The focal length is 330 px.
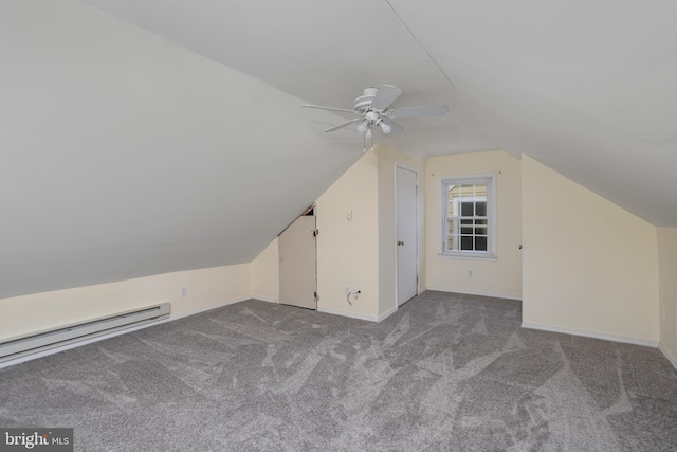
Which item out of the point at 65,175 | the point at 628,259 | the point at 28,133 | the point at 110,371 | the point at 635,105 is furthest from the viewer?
the point at 628,259

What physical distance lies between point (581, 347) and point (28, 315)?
5.44 m

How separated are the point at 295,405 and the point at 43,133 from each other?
2.32m

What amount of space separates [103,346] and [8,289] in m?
0.98

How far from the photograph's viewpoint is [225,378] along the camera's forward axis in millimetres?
2732

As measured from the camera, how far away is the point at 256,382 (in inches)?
105

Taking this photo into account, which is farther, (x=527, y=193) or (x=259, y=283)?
(x=259, y=283)

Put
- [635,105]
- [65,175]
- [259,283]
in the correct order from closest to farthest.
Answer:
1. [635,105]
2. [65,175]
3. [259,283]

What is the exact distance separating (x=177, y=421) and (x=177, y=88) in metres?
2.17

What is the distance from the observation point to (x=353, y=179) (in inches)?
171

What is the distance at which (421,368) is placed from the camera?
2.87 metres

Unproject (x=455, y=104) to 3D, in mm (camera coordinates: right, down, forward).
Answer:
(1074, -1117, 3027)

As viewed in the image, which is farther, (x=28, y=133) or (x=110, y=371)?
(x=110, y=371)

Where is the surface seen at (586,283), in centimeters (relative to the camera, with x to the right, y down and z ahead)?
(272, 63, 362)

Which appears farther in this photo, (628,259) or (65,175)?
(628,259)

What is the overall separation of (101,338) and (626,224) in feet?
18.9

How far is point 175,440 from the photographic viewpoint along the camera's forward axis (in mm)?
1971

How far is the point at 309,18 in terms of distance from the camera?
5.42ft

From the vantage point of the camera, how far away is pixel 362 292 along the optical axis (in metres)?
4.28

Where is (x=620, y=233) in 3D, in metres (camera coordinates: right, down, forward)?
(2.96, 0.08, 3.46)

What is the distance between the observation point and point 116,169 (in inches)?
94.5

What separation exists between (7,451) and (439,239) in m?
5.43

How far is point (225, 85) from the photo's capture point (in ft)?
7.60
